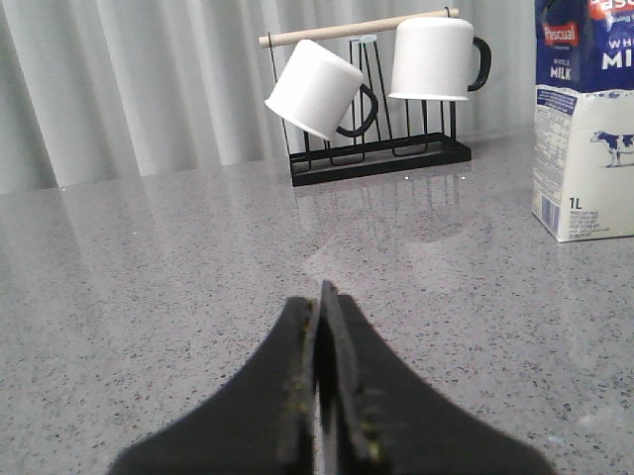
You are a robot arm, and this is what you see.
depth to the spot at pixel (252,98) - 30.4 in
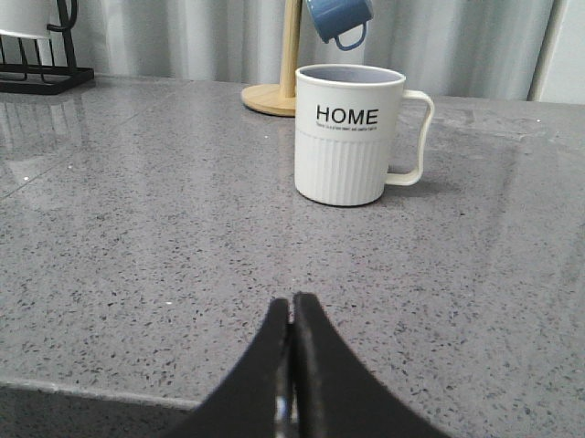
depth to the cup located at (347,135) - 12.9 in
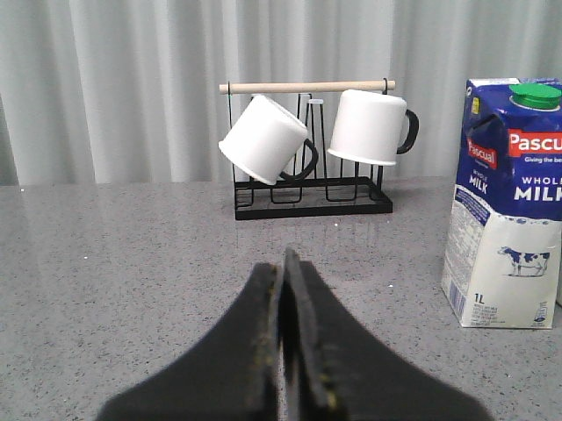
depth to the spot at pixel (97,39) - 27.1 in
